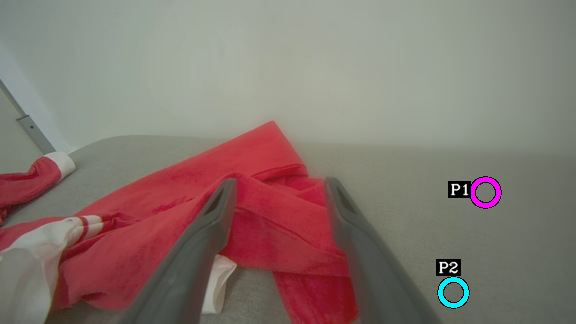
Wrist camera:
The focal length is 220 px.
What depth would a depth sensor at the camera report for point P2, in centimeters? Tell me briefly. Relative to the camera, point P2 sits at a depth of 14.4 centimetres.
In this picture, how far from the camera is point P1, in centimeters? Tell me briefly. From where the picture was taken, point P1 is about 21.8 centimetres away.
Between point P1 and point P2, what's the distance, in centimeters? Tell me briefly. distance from point P1 to point P2 is roughly 13.0 centimetres
